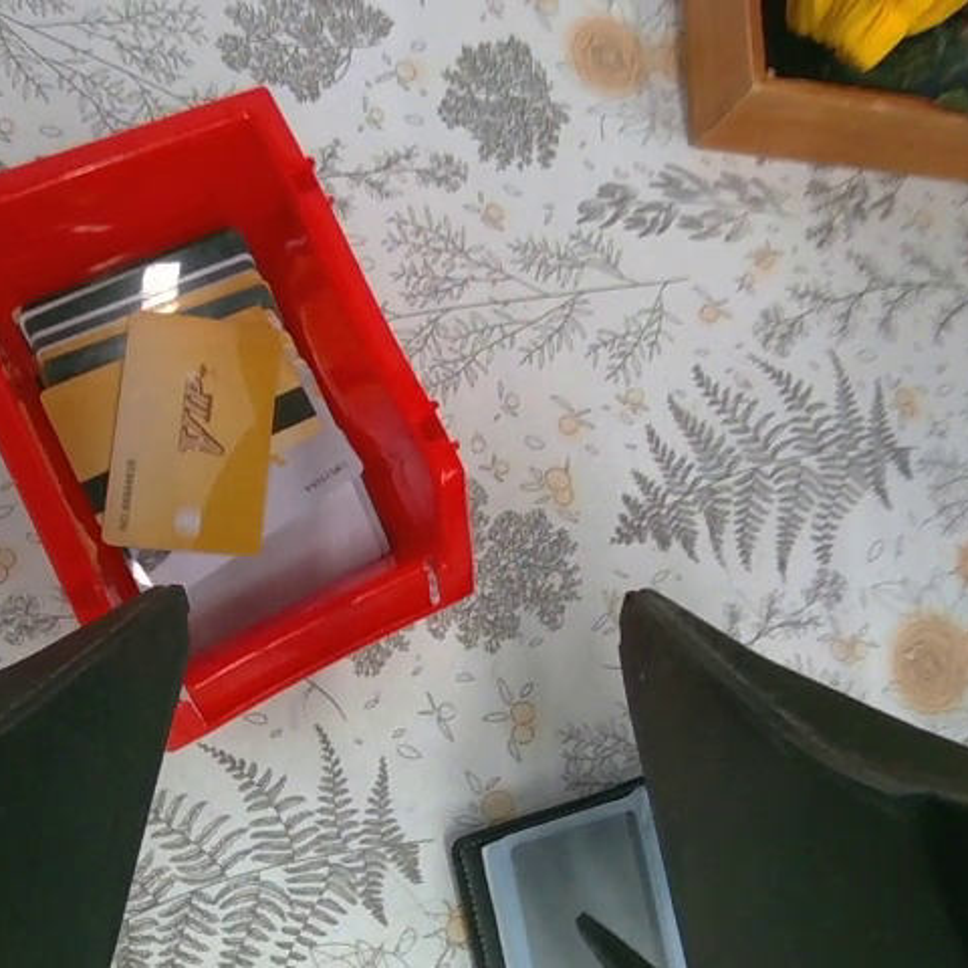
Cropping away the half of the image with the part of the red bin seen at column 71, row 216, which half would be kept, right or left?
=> right
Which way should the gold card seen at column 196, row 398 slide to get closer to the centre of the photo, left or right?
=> right
